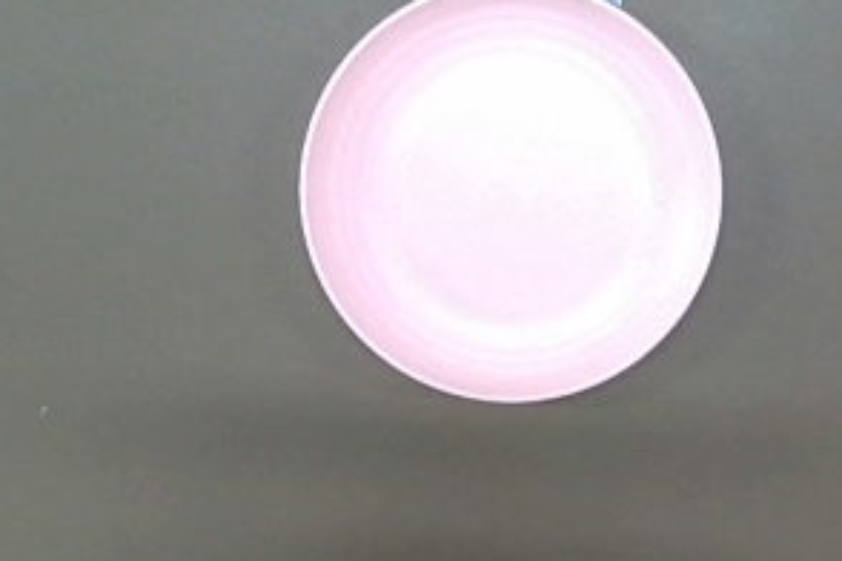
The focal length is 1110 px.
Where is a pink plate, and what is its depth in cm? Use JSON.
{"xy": [511, 150], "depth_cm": 53.8}
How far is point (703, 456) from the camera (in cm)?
56.5
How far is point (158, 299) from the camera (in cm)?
55.4
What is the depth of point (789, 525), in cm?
57.0
